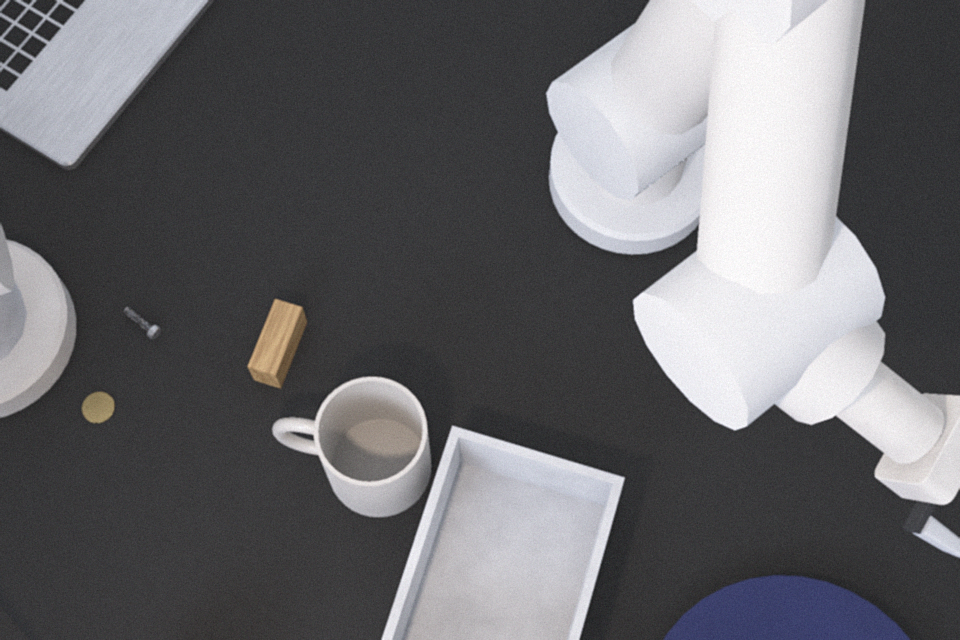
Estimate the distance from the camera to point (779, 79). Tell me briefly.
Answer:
Approximately 744 millimetres.
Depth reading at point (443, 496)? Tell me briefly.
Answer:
Roughly 1029 millimetres.
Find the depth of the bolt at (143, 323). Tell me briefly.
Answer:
Maybe 1109 millimetres.
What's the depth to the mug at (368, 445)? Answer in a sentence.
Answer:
That's 1079 millimetres.
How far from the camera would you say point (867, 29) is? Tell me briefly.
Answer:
About 1214 millimetres.
